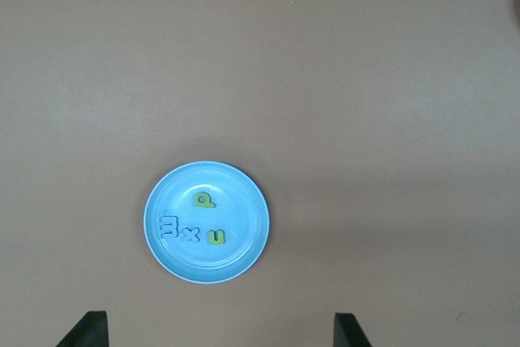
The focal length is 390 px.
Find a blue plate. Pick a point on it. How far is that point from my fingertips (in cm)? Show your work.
Where the fingertips would meet: pixel (220, 334), depth ≈ 16.4 cm
Blue plate: pixel (207, 220), depth ≈ 63.1 cm
Ahead = object depth - fingertip depth = 63.1 - 16.4 = 46.7 cm
Right of the fingertips ≈ -5.1 cm
Down from the fingertips ≈ -1.1 cm
Distance = √(ahead² + right² + down²) = √(46.7² + (-5.1)² + (-1.1)²) = 47.0 cm
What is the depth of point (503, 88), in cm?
62.2
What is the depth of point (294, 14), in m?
0.60
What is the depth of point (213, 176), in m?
0.62
